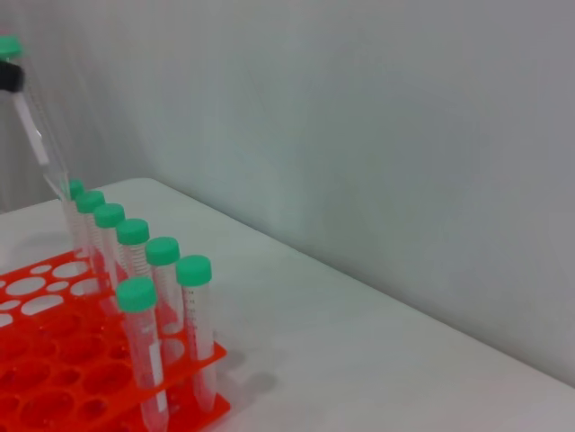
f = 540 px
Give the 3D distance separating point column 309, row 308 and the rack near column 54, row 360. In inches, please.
Looks like 9 inches.
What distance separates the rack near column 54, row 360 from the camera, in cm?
About 38 centimeters.
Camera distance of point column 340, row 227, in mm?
Approximately 550 millimeters.
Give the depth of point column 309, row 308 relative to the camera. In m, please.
0.51 meters.
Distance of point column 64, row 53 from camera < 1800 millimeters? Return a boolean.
True
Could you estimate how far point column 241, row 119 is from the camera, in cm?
61 centimeters, roughly.
